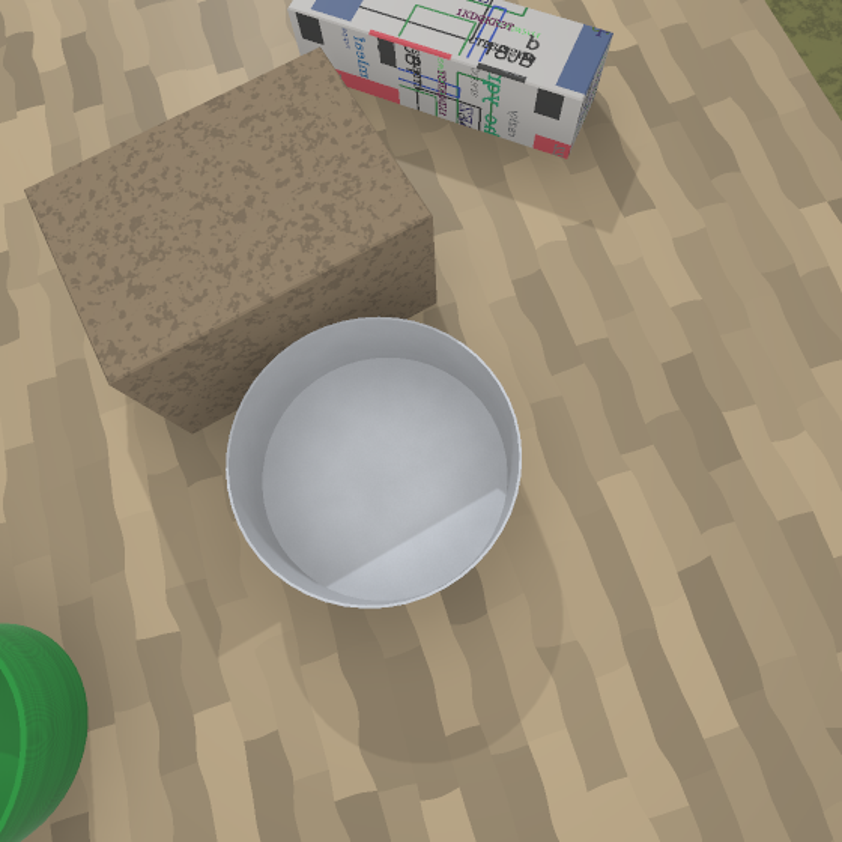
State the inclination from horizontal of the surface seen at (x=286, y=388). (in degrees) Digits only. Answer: 89
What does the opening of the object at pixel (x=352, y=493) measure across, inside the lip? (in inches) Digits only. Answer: 5
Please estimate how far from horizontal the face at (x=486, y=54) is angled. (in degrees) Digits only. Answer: 0
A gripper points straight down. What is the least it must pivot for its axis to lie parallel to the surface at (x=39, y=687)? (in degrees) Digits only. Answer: 3
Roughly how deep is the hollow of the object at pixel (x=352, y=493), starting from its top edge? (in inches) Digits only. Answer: 2
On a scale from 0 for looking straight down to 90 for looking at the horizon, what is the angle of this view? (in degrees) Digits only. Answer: 16
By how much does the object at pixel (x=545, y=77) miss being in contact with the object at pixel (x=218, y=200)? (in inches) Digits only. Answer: 2
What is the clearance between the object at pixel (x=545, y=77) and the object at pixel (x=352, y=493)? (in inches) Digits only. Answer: 6
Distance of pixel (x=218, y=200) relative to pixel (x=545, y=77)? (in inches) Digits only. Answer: 7
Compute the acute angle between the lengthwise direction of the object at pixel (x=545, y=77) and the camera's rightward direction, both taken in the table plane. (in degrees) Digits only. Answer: 24
